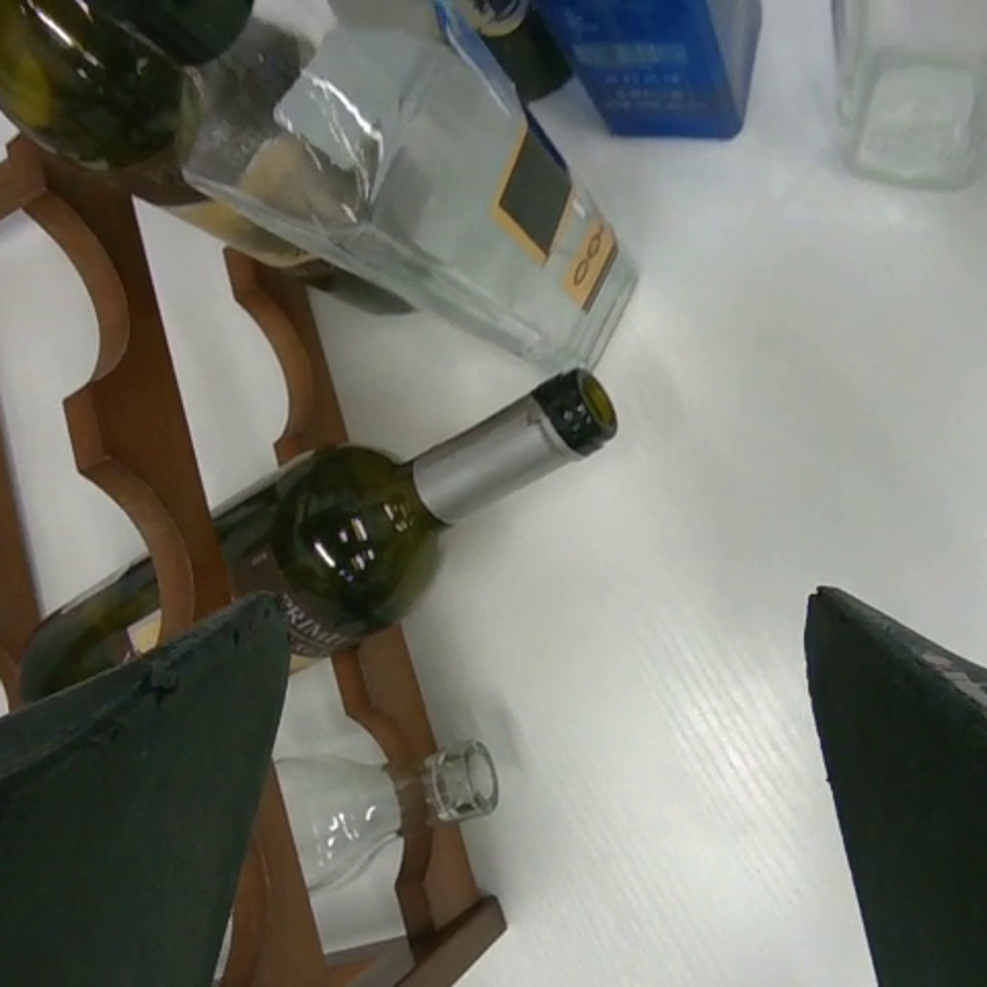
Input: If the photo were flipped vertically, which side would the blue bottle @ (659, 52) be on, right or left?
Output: Right.
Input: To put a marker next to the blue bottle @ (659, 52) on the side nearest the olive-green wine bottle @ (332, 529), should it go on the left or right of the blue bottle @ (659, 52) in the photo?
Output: Left.
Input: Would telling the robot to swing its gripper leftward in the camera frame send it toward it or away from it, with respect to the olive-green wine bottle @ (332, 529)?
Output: Toward it.
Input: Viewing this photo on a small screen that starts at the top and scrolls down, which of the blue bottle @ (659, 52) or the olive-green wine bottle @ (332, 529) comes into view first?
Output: The blue bottle.
